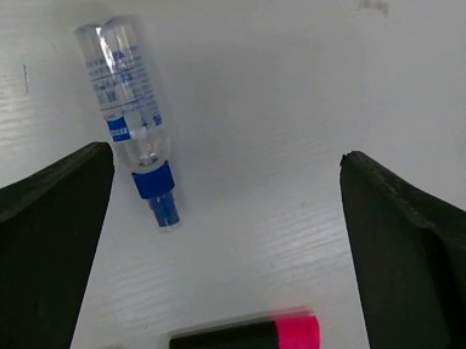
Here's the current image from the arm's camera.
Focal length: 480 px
Are my fingertips within 10 cm of the pink highlighter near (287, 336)?

No

